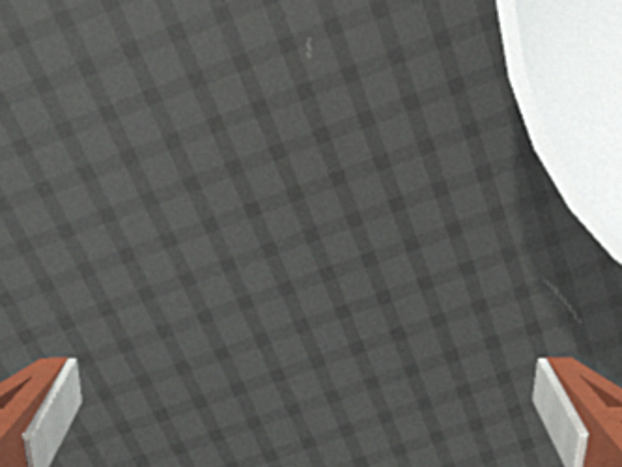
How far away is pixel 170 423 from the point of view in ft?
0.735

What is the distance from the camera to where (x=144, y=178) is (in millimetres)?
200

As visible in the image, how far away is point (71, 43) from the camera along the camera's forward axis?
0.189 meters

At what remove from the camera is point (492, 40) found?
0.187 m

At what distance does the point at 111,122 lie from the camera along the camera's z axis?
7.67 inches

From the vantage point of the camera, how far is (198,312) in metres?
0.212

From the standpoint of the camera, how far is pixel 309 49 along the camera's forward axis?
188 mm

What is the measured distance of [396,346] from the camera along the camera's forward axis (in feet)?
0.706
